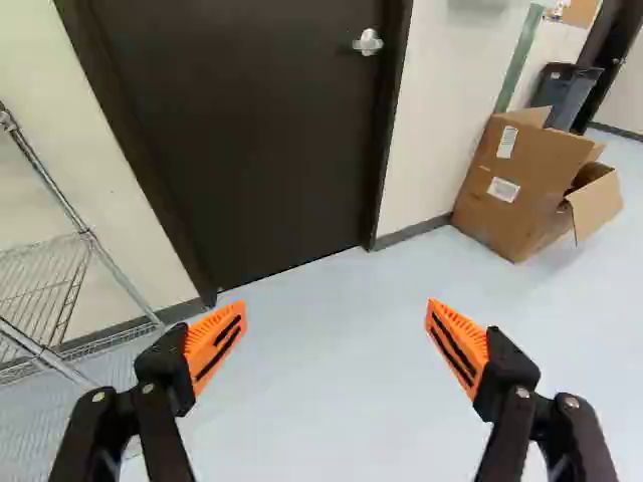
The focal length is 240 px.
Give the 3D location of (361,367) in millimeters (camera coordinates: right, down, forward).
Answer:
(121, 452, 927)

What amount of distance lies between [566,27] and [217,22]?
352.9 cm

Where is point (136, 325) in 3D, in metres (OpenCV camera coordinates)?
(-0.855, 0.332, 1.045)

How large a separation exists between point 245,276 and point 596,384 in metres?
1.556

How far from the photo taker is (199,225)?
100.3 centimetres

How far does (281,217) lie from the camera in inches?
45.74

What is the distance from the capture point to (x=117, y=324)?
1.015 m

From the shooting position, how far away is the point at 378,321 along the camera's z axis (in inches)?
42.61

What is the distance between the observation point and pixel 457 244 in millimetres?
1508

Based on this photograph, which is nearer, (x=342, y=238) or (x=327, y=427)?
(x=327, y=427)

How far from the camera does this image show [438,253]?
4.728 ft

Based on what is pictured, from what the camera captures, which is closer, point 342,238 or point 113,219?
point 113,219

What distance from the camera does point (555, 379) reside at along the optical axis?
88.5 cm

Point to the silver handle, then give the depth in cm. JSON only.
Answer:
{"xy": [367, 43], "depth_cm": 80.8}

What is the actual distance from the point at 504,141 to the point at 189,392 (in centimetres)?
160.0

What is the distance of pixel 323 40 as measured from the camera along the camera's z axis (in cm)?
81.2

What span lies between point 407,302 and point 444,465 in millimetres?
603
